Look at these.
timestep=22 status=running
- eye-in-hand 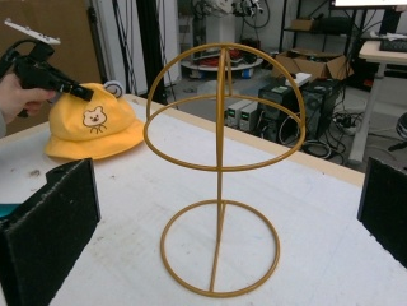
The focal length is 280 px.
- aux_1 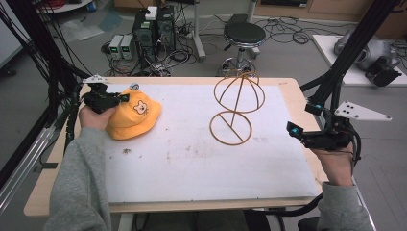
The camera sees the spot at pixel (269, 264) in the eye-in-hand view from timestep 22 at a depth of 35cm.
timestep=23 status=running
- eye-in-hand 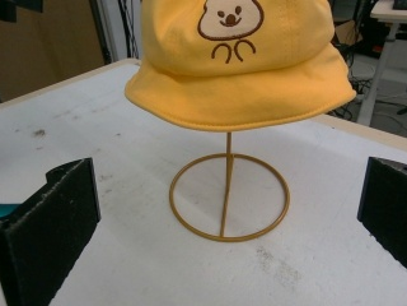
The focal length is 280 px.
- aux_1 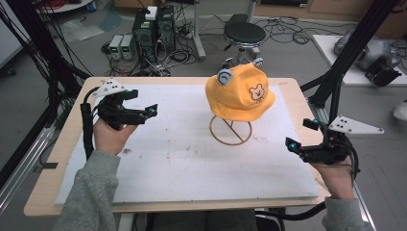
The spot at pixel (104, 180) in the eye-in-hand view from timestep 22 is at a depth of 50cm.
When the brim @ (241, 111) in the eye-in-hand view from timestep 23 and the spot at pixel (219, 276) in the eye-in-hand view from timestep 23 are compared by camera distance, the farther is the spot at pixel (219, 276) in the eye-in-hand view from timestep 23.
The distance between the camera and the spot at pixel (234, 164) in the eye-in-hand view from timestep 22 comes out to 53cm.
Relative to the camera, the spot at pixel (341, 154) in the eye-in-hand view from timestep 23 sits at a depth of 43cm.
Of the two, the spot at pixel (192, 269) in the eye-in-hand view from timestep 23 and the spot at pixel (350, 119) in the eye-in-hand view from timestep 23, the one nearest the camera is the spot at pixel (192, 269) in the eye-in-hand view from timestep 23.
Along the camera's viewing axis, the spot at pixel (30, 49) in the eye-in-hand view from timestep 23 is 173cm out.
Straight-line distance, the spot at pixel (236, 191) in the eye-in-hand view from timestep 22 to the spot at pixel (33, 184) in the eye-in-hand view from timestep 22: 36cm.
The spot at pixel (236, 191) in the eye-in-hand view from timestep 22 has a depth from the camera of 46cm.
